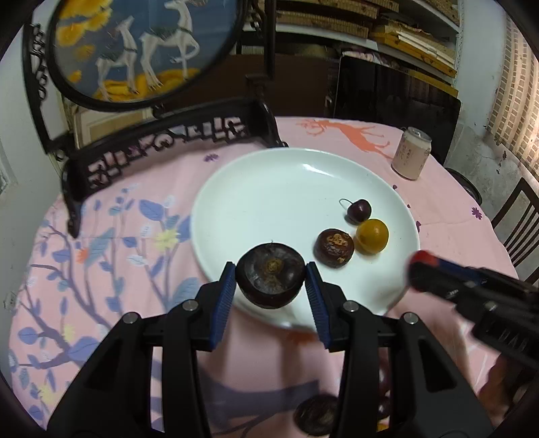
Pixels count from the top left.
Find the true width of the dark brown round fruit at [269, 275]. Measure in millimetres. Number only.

40

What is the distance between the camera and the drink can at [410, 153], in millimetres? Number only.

303

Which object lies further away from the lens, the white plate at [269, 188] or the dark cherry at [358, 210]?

white plate

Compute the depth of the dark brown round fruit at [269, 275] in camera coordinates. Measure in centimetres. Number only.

11.4

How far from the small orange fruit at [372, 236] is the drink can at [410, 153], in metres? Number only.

0.231

